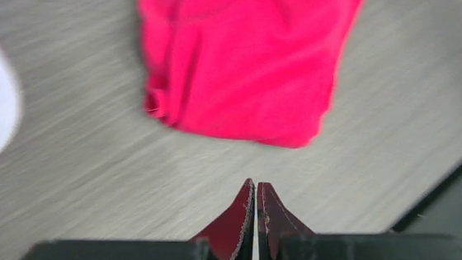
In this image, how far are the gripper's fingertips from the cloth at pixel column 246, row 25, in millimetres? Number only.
162

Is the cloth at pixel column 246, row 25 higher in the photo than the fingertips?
yes

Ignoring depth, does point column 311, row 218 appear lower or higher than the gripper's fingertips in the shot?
lower

